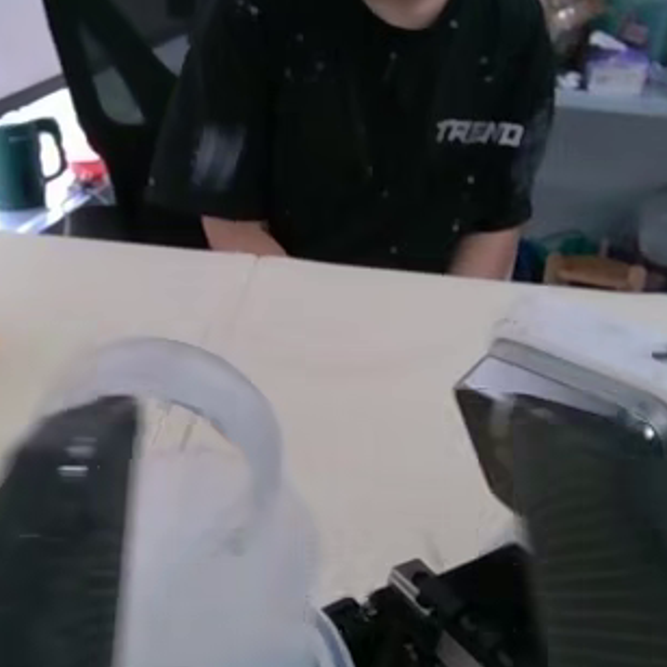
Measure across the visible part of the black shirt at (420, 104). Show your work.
True size ~ 42.7 cm
Edges: (190, 53), (547, 133)
Apparent size = sqrt((547 - 190)**2 + (133 - 53)**2) = 366 px
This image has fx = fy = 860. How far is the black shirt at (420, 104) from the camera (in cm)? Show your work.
Depth = focal length * true size / apparent size = 860 * 42.7 / 366 = 100.3 cm
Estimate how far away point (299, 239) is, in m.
0.995
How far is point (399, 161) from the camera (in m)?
0.948
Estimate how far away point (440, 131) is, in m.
0.938
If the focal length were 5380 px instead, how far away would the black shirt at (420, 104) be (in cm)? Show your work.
Depth = focal length * true size / apparent size = 5380 * 42.7 / 366 = 627.7 cm
